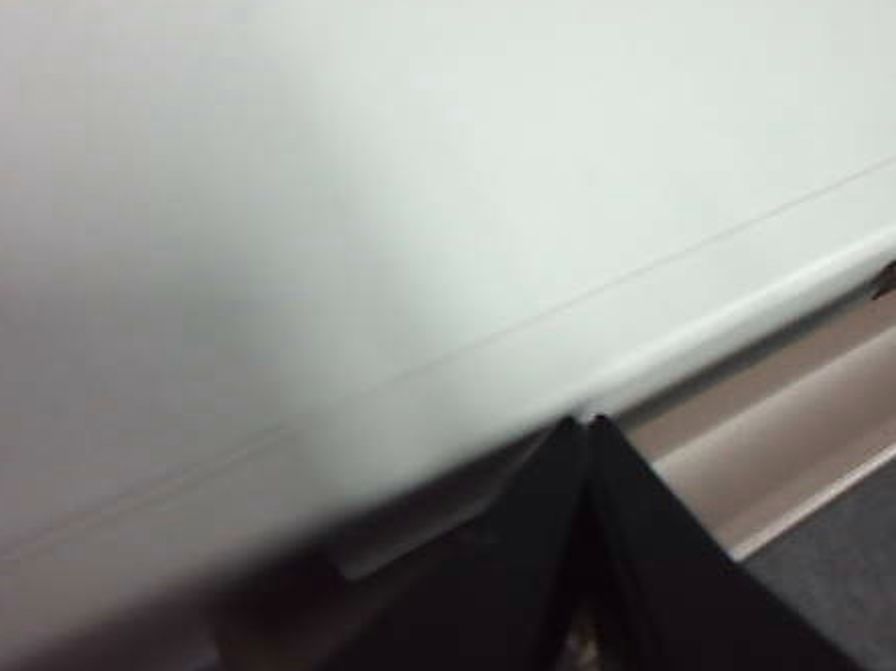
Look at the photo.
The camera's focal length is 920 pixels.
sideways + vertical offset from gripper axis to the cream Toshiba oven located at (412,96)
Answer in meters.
It's 0.029 meters to the left and 0.038 meters up in the gripper's frame.
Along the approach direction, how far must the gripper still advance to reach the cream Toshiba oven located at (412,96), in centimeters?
3.9 centimeters from the fingertips.
